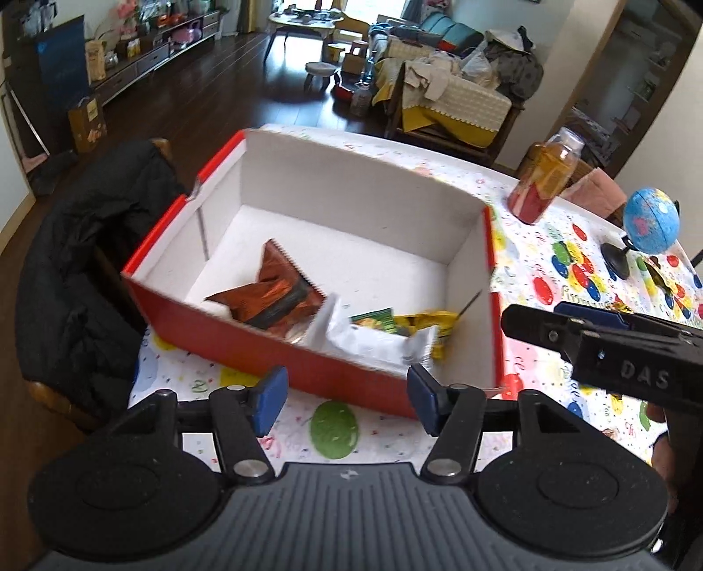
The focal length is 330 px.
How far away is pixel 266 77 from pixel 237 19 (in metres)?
1.97

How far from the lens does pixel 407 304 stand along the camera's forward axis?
0.36 m

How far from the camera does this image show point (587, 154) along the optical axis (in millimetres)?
2544

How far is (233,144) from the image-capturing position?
0.975 feet

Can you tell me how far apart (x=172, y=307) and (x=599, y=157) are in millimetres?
3669

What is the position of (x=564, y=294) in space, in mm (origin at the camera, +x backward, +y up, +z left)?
(-438, -3, -340)

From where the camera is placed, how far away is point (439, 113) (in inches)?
69.58

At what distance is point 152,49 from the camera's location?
71.21 inches

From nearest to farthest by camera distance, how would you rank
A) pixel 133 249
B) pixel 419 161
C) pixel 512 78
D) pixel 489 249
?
pixel 489 249 < pixel 133 249 < pixel 419 161 < pixel 512 78

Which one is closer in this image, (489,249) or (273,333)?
(273,333)

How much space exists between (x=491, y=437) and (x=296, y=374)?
20.8 centimetres

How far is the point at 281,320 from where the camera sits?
263 millimetres

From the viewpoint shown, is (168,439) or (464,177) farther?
(464,177)

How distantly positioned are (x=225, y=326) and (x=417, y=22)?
4.91 metres

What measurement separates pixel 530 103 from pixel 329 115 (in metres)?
1.41

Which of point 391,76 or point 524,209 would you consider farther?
point 391,76

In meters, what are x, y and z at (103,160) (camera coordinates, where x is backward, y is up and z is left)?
(-0.354, 0.194, 0.357)

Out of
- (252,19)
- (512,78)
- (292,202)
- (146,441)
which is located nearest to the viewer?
(146,441)

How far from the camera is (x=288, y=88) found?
2.30 meters

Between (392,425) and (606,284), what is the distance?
0.52 meters

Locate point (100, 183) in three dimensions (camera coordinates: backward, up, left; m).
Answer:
(-0.337, 0.150, 0.337)

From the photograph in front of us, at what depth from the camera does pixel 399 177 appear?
32.7 centimetres

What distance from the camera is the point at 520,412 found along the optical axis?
7.8 cm
